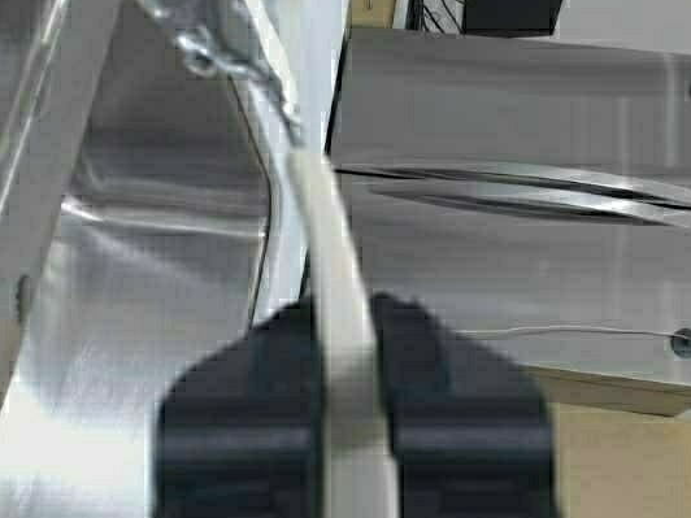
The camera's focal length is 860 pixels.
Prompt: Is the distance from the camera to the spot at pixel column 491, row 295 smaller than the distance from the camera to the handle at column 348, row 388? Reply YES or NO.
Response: NO.

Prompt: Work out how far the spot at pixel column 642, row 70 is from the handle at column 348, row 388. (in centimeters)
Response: Approx. 126.8 cm.

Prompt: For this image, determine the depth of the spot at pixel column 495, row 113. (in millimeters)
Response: Approx. 1283 mm.

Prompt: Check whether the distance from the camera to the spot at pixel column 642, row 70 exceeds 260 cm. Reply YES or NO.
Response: NO.

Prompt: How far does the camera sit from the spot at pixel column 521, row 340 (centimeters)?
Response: Approx. 118.6 cm.

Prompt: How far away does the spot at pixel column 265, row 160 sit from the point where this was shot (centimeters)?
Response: Approx. 49.7 cm.

